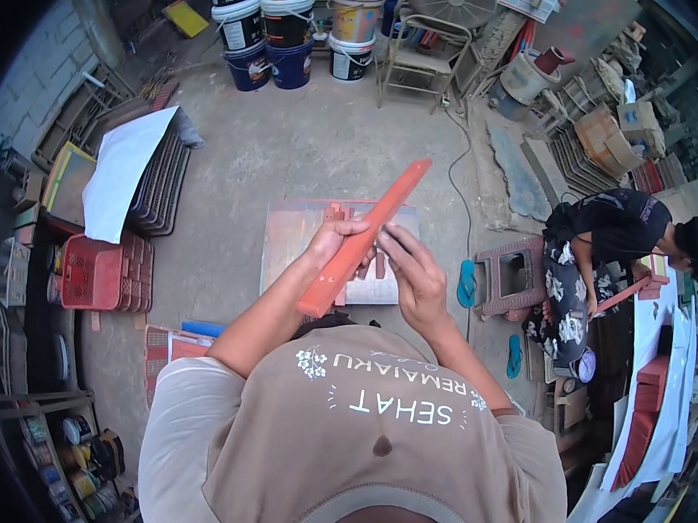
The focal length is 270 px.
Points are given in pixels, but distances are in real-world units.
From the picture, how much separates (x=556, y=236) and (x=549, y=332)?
0.36m

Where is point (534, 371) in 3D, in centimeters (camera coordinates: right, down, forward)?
(108.5, 65.3, 120.4)

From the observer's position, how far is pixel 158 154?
102.3cm

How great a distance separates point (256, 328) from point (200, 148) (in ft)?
5.23

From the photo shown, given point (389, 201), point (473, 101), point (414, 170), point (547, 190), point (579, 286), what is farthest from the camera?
point (473, 101)

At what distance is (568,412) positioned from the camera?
104.2 cm

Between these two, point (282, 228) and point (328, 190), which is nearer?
point (282, 228)

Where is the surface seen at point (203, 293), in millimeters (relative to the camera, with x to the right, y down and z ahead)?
(-764, 158, 1243)

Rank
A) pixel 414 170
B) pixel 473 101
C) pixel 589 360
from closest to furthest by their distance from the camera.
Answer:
pixel 414 170 → pixel 589 360 → pixel 473 101

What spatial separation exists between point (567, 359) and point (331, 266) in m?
0.96

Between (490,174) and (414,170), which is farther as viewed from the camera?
(490,174)

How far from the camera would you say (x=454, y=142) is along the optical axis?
5.012ft

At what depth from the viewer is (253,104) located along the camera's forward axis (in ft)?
4.95

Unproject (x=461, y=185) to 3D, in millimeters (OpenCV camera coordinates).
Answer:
(668, -462, 1461)

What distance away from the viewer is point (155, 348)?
0.78 meters

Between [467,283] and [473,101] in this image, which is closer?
[467,283]

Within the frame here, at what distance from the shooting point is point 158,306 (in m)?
1.17

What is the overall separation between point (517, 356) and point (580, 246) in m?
0.85

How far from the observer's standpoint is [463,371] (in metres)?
0.31

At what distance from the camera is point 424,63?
47.54 inches

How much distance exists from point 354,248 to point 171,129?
1450 mm

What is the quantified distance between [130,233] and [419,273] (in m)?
1.43

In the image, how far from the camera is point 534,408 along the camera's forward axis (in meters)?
1.23
